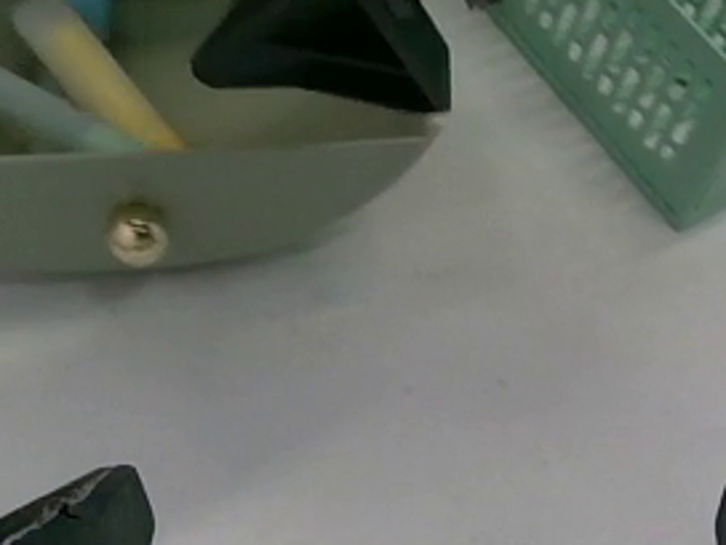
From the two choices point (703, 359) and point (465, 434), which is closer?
point (465, 434)

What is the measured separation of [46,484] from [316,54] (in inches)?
7.31

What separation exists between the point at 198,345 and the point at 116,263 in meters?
0.044

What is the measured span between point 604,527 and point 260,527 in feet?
0.438

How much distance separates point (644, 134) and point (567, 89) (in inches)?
2.16

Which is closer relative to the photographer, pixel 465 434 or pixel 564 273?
pixel 465 434

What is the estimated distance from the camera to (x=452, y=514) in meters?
0.393

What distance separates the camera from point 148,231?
0.388 m

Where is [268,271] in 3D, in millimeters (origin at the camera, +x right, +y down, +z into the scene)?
(-39, 0, 448)

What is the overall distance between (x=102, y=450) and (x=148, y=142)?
121mm

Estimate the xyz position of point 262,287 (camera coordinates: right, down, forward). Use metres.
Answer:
(-0.041, 0.007, 0.443)

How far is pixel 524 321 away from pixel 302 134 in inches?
4.86

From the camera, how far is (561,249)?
0.477m

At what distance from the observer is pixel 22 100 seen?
16.72 inches

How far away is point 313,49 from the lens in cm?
30.0

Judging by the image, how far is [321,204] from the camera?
0.409 m

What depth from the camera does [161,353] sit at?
417mm

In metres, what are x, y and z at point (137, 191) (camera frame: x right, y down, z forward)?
(-0.077, -0.027, 0.377)

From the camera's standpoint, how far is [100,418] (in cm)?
39.7

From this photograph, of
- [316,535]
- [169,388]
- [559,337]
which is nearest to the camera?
[316,535]

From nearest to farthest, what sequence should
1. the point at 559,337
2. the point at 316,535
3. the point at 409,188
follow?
1. the point at 316,535
2. the point at 559,337
3. the point at 409,188

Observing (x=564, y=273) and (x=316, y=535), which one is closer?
(x=316, y=535)

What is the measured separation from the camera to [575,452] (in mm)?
416
